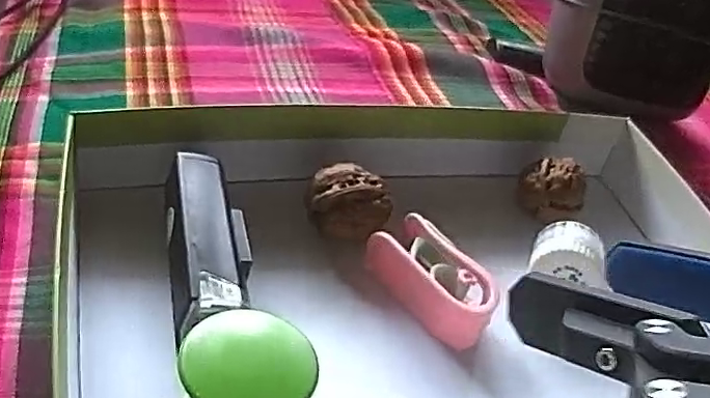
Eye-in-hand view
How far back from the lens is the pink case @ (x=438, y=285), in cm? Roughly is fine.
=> 20 cm
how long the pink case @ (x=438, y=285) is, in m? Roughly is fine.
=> 0.04 m
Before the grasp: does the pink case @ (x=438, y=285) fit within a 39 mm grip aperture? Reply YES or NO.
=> YES
